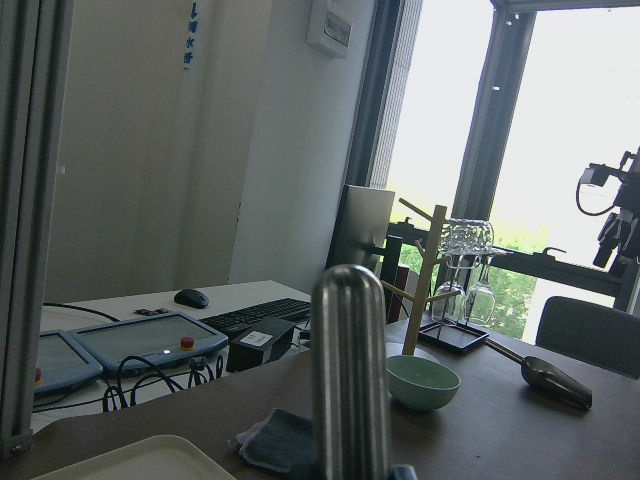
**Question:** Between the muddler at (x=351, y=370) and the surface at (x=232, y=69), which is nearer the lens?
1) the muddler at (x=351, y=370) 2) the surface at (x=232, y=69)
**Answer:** 1) the muddler at (x=351, y=370)

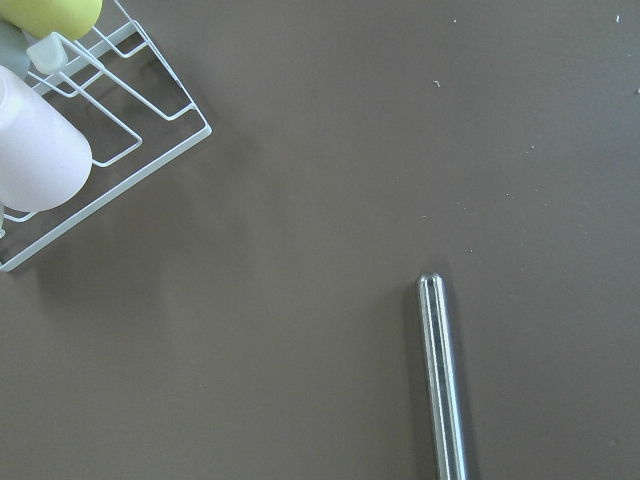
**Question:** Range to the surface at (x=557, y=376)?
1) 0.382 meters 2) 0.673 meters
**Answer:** 1) 0.382 meters

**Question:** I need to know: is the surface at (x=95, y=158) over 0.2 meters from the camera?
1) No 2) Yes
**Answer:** 2) Yes

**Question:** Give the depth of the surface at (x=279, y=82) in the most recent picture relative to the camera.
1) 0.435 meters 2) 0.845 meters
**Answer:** 1) 0.435 meters

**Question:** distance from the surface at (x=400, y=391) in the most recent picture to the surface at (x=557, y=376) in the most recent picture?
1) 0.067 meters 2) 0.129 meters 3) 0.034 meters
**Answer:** 2) 0.129 meters

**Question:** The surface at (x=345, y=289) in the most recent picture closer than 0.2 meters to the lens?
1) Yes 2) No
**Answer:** 2) No

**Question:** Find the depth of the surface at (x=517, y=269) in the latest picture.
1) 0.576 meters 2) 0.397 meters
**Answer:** 2) 0.397 meters

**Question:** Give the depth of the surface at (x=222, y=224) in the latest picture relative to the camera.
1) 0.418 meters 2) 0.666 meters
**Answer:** 1) 0.418 meters

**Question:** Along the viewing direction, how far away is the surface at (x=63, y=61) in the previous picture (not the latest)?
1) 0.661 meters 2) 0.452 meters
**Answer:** 2) 0.452 meters

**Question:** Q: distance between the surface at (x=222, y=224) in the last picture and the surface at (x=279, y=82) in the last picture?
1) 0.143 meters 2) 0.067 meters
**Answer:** 1) 0.143 meters

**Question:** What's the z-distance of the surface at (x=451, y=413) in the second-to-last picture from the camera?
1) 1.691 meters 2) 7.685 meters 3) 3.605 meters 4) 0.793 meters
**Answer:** 4) 0.793 meters

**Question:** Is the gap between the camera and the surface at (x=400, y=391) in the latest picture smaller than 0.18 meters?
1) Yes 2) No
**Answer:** 2) No

